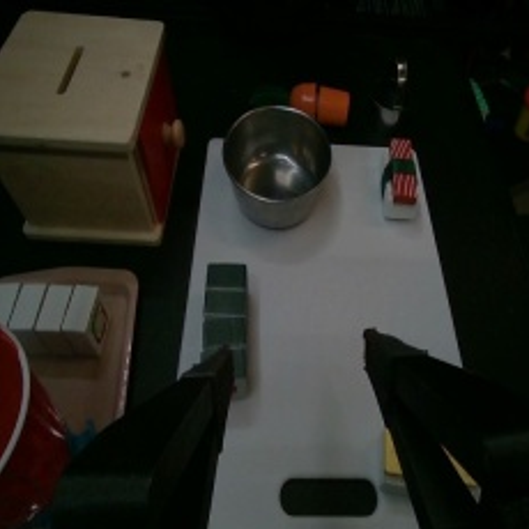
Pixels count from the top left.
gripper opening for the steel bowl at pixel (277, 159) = 4.6 inches.
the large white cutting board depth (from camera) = 12.7 inches.
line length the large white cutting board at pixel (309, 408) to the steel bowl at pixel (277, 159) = 9.4 inches.
